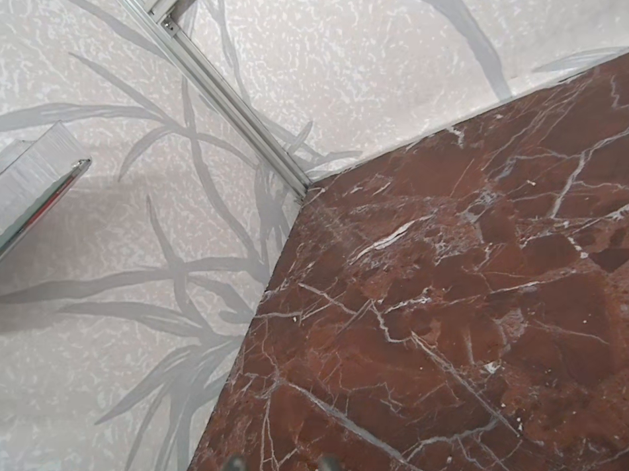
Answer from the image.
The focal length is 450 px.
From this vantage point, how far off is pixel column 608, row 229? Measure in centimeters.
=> Pixel column 608, row 229 sits about 40.6 centimeters away.
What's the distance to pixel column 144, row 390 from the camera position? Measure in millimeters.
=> The camera is 608 millimeters from pixel column 144, row 390.
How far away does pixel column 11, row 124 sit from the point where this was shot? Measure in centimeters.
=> It's about 54.1 centimeters away.
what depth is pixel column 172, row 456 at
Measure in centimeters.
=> It's roughly 61.9 centimeters from the lens.
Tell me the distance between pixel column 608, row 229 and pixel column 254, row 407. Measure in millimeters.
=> It comes to 412 millimeters.
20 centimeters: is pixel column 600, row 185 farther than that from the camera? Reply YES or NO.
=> YES
